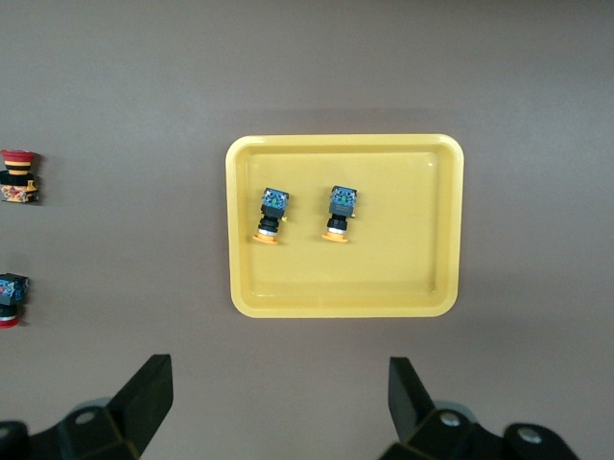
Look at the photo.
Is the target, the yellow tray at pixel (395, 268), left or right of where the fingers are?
Right.
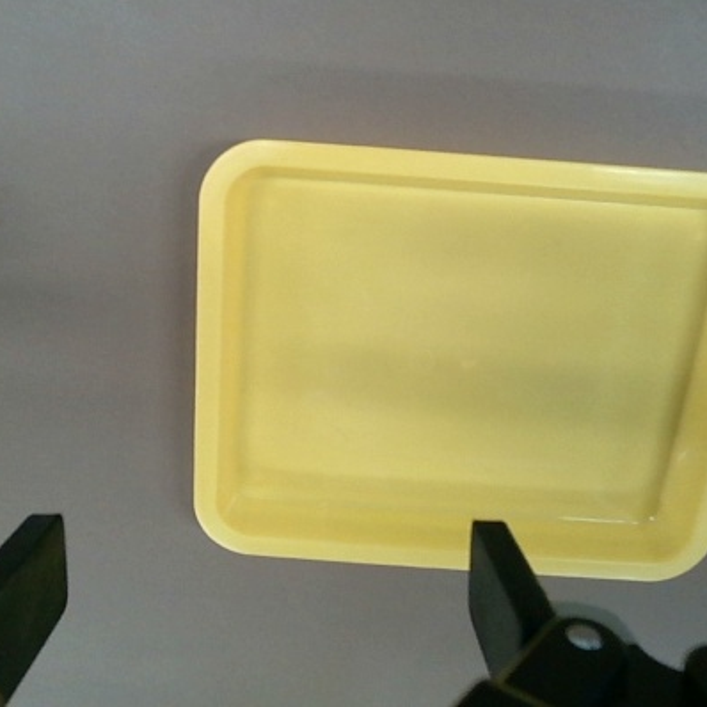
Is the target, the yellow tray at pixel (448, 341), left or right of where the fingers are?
Right.
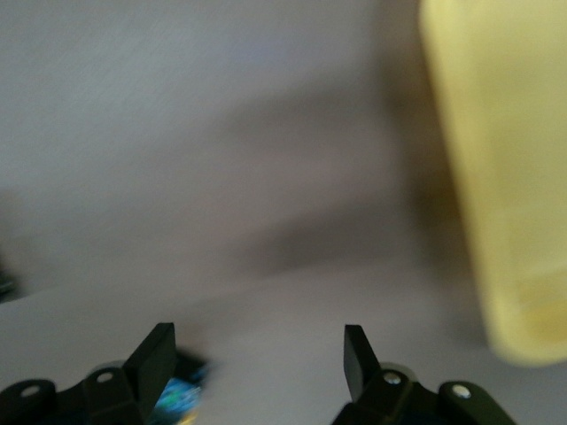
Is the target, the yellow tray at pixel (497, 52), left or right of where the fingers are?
Right.
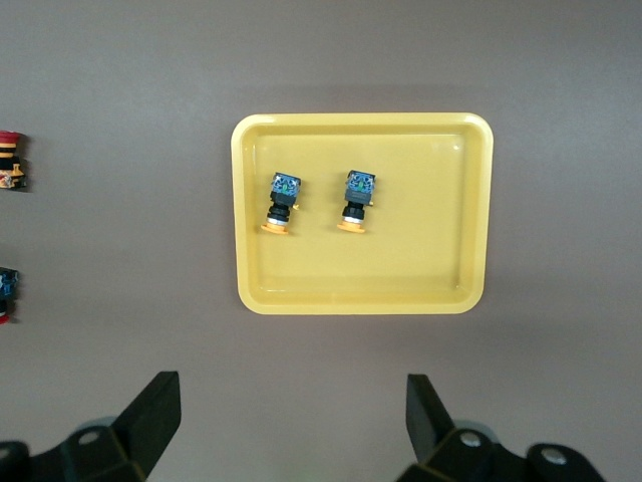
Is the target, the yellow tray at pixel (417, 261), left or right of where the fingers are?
Right.
